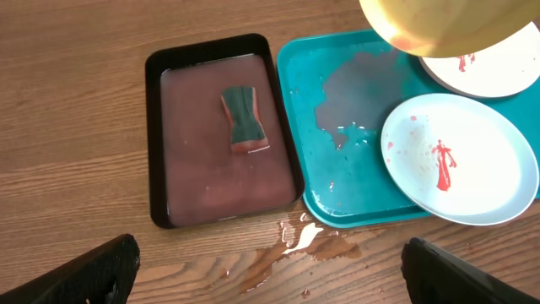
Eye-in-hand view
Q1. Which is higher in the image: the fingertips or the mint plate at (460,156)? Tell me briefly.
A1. In the image, the mint plate at (460,156) appears higher than the fingertips.

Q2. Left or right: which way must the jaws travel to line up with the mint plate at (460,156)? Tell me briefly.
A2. right

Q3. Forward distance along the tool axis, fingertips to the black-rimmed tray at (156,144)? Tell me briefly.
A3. 27.3 centimeters or so.

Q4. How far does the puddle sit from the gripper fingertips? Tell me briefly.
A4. Something like 26.0 centimeters.

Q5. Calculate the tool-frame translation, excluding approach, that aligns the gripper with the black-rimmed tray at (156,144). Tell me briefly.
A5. Move the gripper 15.8 centimeters left and 8.4 centimeters down.

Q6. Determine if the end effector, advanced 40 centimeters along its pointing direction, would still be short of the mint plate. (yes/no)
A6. no

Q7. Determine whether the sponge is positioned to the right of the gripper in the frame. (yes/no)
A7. no

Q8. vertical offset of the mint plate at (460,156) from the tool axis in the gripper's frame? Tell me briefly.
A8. Go 9.1 centimeters down.

